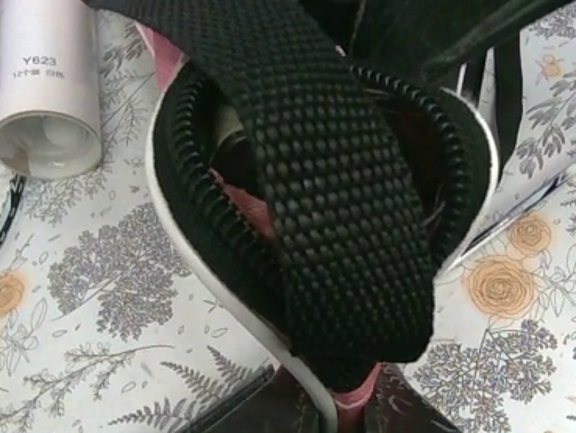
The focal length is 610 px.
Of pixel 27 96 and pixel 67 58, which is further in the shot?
pixel 67 58

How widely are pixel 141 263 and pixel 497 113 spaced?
25.7cm

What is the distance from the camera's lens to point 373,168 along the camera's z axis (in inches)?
2.94

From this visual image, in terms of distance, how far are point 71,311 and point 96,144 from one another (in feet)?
0.369

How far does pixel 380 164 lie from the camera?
7.5 centimetres

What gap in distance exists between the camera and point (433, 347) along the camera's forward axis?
1.103 ft

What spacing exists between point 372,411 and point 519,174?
33.0cm

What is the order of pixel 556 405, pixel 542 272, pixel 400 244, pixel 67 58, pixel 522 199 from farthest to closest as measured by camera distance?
pixel 67 58 → pixel 522 199 → pixel 542 272 → pixel 556 405 → pixel 400 244

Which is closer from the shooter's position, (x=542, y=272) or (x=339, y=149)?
(x=339, y=149)

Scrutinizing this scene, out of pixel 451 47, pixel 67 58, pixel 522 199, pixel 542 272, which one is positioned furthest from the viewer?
pixel 67 58

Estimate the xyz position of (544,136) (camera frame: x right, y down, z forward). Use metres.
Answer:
(0.173, -0.054, 0.401)

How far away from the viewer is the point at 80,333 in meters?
0.375

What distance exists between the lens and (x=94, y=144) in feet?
1.386

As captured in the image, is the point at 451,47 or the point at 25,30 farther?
the point at 25,30

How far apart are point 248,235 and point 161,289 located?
0.315 meters

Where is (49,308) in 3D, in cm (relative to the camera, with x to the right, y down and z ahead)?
(-14.7, 5.8, 38.8)

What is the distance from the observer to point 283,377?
10.9cm

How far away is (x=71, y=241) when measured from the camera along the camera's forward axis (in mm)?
412

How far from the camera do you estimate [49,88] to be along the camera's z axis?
40.1cm

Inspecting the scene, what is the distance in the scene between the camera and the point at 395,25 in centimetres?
9.2

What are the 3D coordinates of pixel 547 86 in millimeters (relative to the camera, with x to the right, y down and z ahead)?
(184, -92, 423)

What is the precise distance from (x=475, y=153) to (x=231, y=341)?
29.3cm
